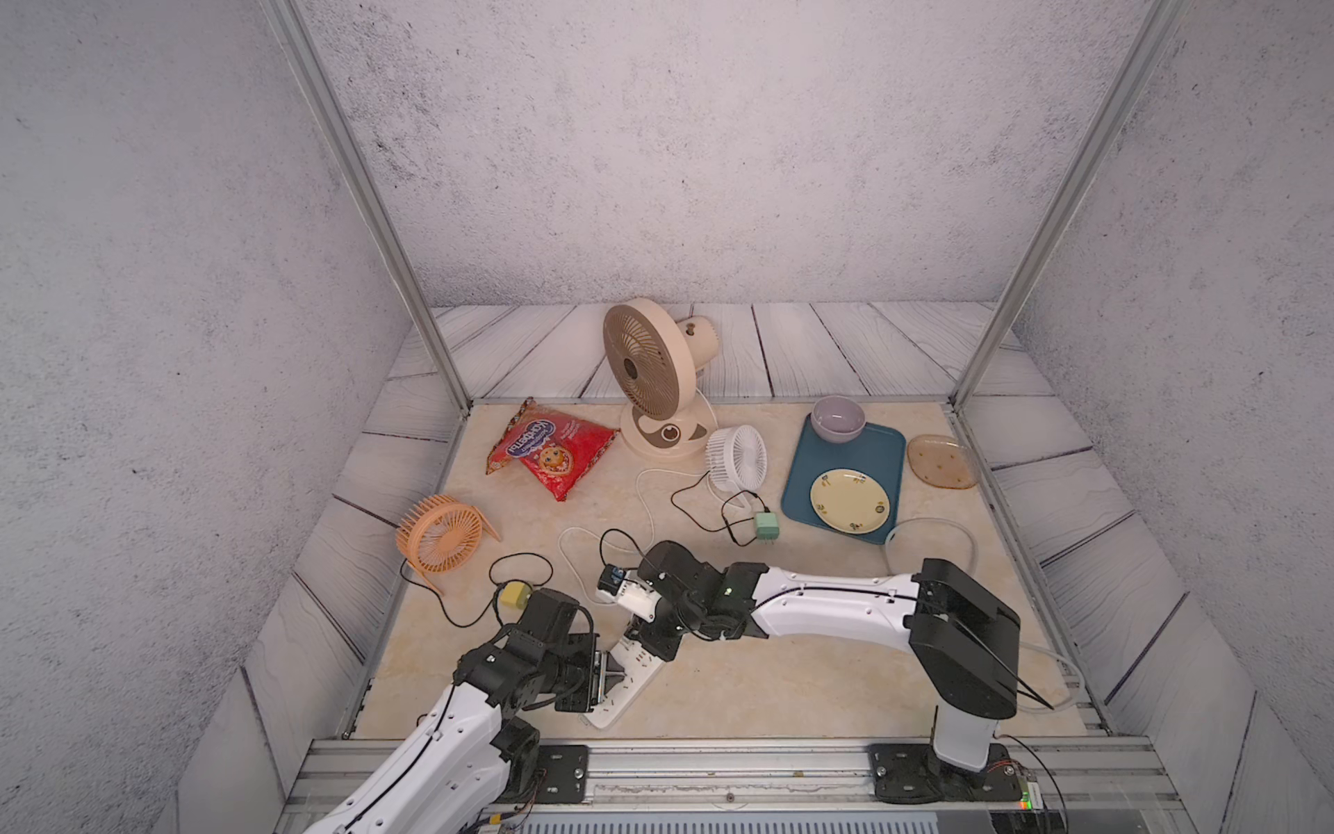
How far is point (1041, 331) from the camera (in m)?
0.994
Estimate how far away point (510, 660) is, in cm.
61.1
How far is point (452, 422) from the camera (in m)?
1.250
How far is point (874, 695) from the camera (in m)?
0.819
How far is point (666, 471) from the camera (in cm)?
109.9
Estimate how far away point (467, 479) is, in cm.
109.9
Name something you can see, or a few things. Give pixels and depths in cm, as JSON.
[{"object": "pale yellow painted plate", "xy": [847, 500], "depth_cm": 103.2}, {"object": "small orange fan", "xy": [438, 534], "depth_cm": 89.5}, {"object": "red candy bag", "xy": [563, 452], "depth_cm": 106.1}, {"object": "beige desk fan", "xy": [659, 360], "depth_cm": 92.4}, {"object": "teal plastic tray", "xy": [877, 450], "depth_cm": 114.0}, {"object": "small white fan", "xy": [737, 456], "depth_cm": 98.5}]
